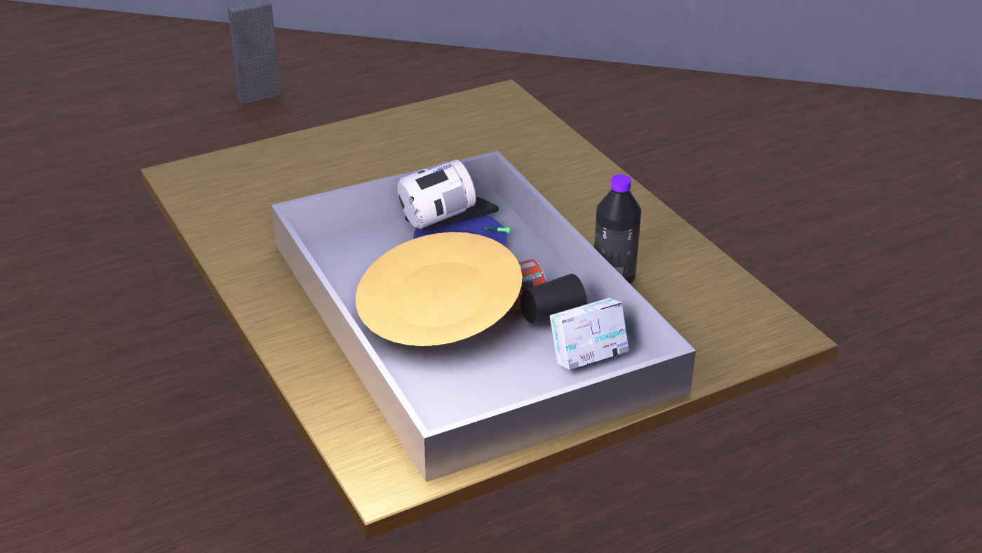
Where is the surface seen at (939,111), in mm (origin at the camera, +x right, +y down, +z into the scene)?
(1477, -541, 4231)

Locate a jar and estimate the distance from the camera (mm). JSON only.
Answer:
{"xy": [436, 193], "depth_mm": 1982}

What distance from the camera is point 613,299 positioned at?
6.232ft

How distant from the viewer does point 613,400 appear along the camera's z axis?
5.618 feet

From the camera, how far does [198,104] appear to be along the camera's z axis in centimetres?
423.9

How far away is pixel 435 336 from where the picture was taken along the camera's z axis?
177.6 cm

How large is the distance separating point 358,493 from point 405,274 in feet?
1.303

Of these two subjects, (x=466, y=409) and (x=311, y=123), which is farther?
(x=311, y=123)

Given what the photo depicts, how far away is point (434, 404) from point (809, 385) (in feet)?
5.189

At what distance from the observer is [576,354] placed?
1.792 metres

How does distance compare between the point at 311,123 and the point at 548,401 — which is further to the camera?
the point at 311,123

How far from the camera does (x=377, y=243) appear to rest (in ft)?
6.795

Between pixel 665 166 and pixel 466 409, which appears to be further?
pixel 665 166

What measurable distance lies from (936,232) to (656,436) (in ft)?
4.036

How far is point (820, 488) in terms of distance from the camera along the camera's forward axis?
9.201ft

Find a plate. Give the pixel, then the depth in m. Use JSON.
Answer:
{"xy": [438, 288], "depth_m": 1.864}

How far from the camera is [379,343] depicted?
1.859m

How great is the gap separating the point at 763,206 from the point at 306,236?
6.552ft

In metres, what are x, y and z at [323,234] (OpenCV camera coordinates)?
(-0.273, -0.069, 2.091)
